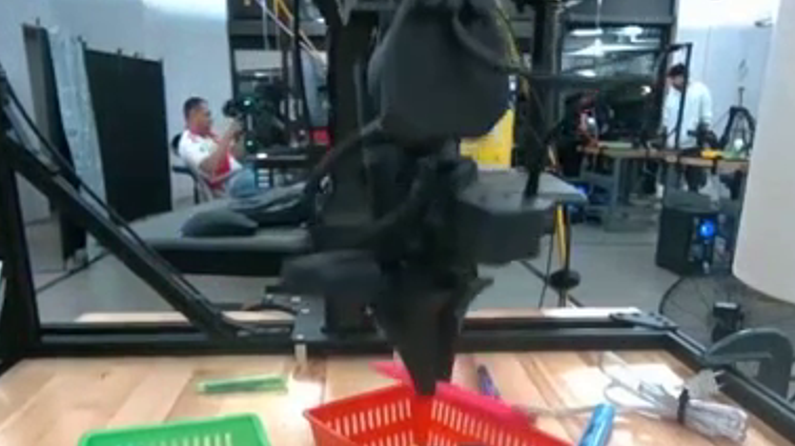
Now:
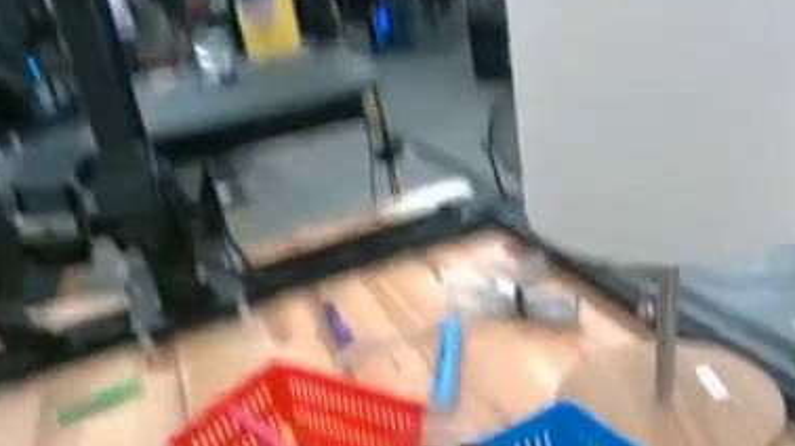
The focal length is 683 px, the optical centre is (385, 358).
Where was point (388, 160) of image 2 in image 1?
[561, 288]
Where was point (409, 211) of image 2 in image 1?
[577, 314]
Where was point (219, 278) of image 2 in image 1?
[384, 318]
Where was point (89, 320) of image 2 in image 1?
[257, 322]
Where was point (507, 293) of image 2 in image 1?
[672, 394]
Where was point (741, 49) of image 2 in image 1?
out of view
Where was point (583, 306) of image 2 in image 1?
[752, 434]
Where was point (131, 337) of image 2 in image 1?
[289, 347]
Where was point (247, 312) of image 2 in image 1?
[400, 355]
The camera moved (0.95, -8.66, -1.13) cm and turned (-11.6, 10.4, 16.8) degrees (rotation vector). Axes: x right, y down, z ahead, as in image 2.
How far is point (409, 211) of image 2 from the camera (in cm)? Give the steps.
Match in image 1: (577, 314)
Lens distortion: small
Corrected for the turn = (577, 314) rotated by (11.6, -10.4, -16.8) degrees = (414, 140)
Parallax in y = 140 - 211 = -71 px
Pixels from centre = 140 - 358 = -218 px
Depth = (focal length · move down - pixels from centre · move ahead) / parallax = (683 · (-8.66) - (-218) · (-1.13)) / (-71) = (-5914.78 - 246.34) / (-71) = -6161.12 / (-71) = 86.8 cm
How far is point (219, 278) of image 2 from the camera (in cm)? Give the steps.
Match in image 1: (384, 318)
Lens distortion: small
Corrected for the turn = (384, 318) rotated by (11.6, -10.4, -16.8) degrees = (225, 196)
Parallax in y = 196 - 278 = -82 px
Pixels from centre = 196 - 358 = -162 px
Depth = (focal length · move down - pixels from centre · move ahead) / parallax = (683 · (-8.66) - (-162) · (-1.13)) / (-82) = (-5914.78 - 183.06) / (-82) = -6097.84 / (-82) = 74.4 cm
